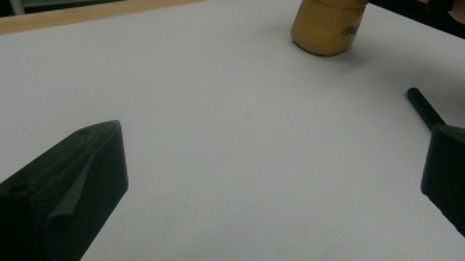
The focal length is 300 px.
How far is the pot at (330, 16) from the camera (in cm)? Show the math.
Physical size ≈ 7.2 cm
Edges: (302, 2), (359, 24)
Size in pixels = √((359 − 302)² + (24 − 2)²) = 61 px
Distance = focal length × physical size ÷ size in pixels = 300 × 7.2 ÷ 61 = 35.4 cm
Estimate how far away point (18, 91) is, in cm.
24.9
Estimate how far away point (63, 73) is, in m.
0.276
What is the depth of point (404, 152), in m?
0.248
